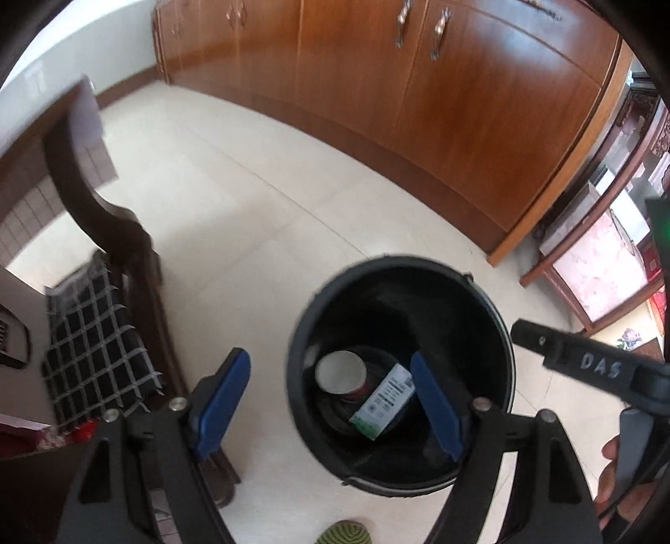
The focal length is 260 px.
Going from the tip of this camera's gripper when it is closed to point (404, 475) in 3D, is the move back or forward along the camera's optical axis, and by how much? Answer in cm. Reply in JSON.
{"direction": "forward", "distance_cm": 5.8}

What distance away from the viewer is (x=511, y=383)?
205 millimetres

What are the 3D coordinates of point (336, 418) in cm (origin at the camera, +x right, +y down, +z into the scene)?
(1.6, 21.3, 36.8)

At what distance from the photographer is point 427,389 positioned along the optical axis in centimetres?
9.3

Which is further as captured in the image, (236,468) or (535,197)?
(535,197)

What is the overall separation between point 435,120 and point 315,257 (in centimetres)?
43.5

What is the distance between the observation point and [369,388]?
1.308 feet

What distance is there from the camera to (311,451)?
17.4 centimetres

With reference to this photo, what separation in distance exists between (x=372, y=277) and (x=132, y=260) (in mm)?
456

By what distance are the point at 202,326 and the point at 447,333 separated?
1.420 ft

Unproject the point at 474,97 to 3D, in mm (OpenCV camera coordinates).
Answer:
(309, -390, 356)

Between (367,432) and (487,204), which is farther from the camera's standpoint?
(487,204)

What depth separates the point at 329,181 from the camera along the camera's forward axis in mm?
687

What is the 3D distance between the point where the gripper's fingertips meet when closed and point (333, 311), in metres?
0.148

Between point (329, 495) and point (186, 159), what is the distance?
3.308ft

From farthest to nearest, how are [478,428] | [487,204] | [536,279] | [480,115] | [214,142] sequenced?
1. [214,142]
2. [536,279]
3. [487,204]
4. [480,115]
5. [478,428]

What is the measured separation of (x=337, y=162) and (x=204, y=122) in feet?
2.170

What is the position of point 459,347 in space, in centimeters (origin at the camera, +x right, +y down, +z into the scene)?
(18.2, 8.5, 30.7)

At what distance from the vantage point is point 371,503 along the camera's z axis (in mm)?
323

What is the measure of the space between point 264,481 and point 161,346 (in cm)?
28.1

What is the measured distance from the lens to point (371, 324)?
387 mm

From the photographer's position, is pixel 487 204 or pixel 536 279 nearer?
pixel 487 204

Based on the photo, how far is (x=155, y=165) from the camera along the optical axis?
0.698 m

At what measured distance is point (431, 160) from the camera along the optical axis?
55.6cm

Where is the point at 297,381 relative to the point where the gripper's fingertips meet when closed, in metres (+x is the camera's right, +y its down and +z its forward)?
(-0.023, 0.045, 0.069)

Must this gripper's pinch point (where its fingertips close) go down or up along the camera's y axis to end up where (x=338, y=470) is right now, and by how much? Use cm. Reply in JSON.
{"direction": "down", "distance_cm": 11.1}

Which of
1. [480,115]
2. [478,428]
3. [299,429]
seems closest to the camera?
[478,428]
